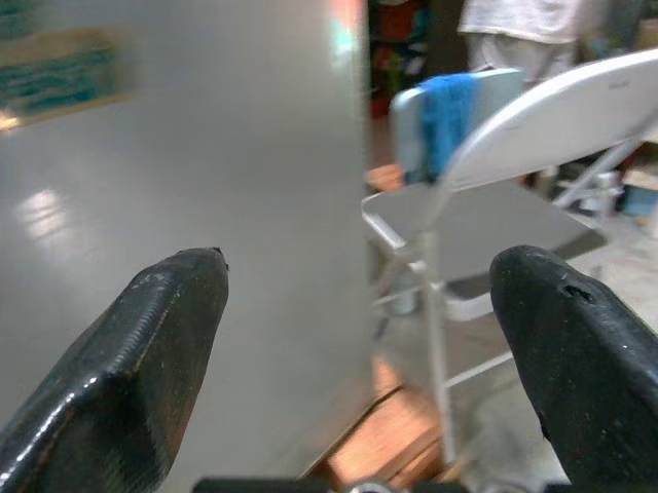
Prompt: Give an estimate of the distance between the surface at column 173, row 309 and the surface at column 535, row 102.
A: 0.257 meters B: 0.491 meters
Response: B

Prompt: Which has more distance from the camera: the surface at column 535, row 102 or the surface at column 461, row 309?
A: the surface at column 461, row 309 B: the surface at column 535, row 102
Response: A

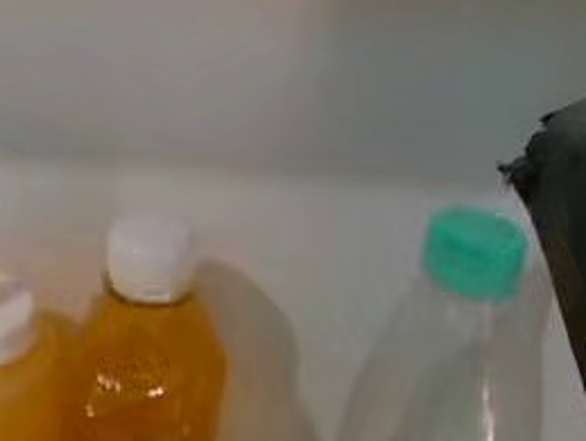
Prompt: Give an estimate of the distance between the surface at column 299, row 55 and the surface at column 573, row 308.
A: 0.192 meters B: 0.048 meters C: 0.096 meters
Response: A

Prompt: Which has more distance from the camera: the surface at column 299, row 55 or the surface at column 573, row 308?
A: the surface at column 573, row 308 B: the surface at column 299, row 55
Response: B

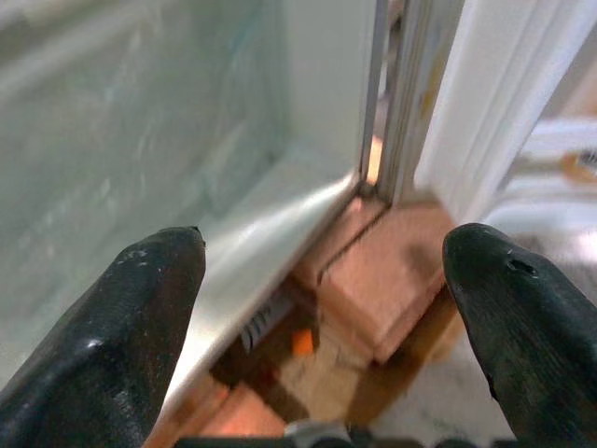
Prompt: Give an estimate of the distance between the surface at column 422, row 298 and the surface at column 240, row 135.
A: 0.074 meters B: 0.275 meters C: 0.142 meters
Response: B

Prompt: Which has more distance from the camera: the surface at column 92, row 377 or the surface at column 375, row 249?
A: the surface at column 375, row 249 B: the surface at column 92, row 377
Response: A

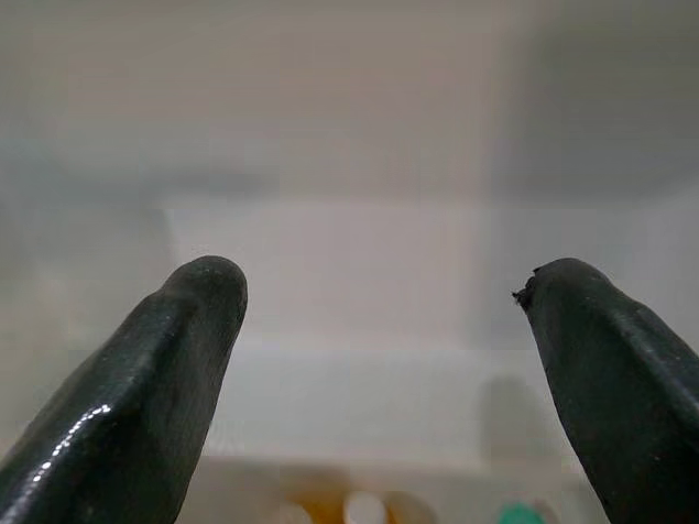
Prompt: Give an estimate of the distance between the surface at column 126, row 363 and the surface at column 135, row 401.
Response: 0.006 meters

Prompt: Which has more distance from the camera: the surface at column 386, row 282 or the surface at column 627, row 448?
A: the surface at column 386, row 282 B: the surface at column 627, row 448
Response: A

